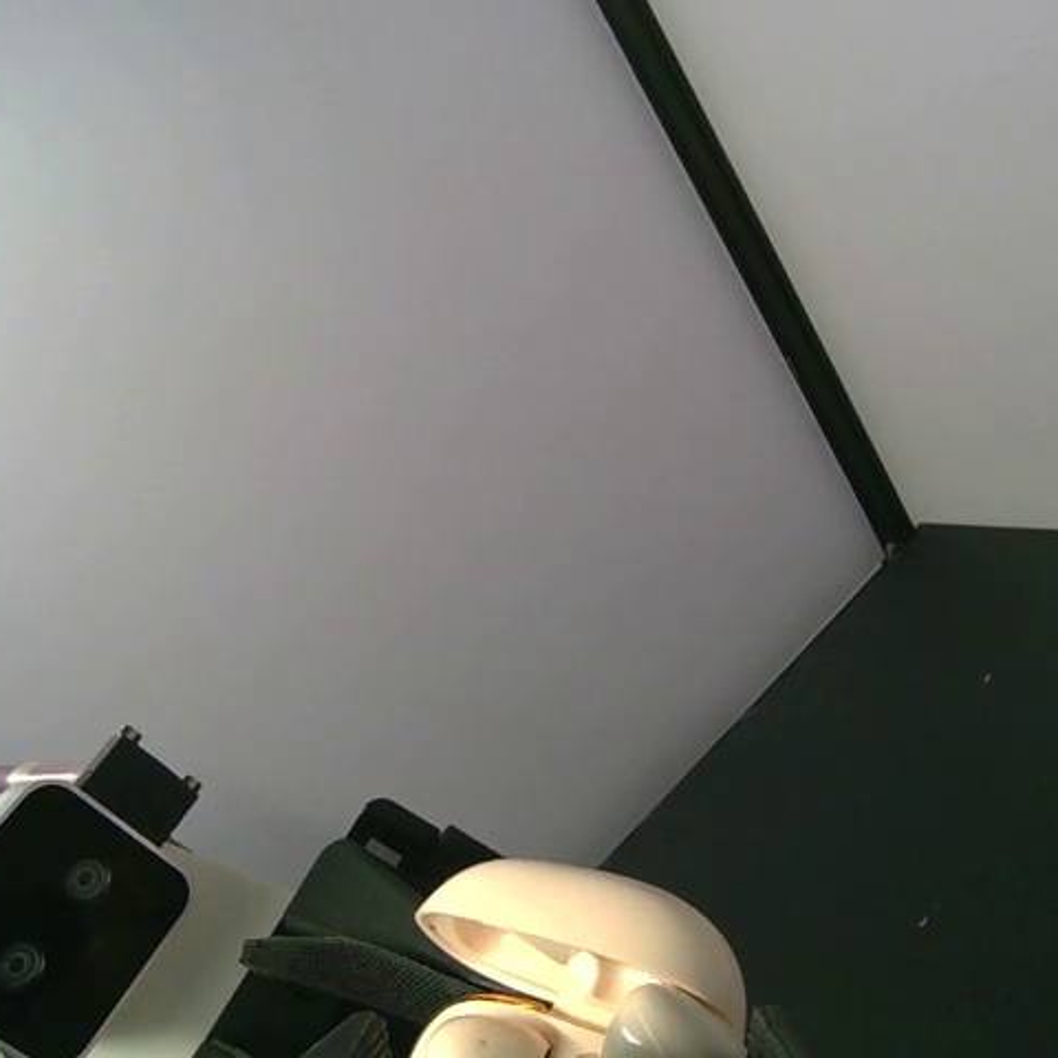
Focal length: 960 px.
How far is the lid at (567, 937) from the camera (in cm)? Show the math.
Physical size ≈ 4.6 cm
Edges: (433, 893), (743, 996)
Apparent size = √((743 − 433)² + (996 − 893)²) = 327 px
Depth = focal length × physical size / apparent size = 960 × 4.6 / 327 = 13.5 cm
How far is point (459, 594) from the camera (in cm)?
79.7
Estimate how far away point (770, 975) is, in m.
0.63
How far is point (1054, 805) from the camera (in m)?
0.62
